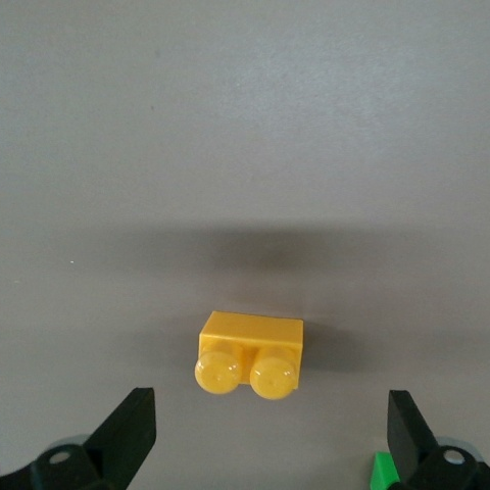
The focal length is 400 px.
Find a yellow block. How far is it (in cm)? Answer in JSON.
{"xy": [249, 355], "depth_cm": 23.4}
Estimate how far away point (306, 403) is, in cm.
28.6
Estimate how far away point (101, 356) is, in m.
0.278
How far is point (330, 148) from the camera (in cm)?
24.7
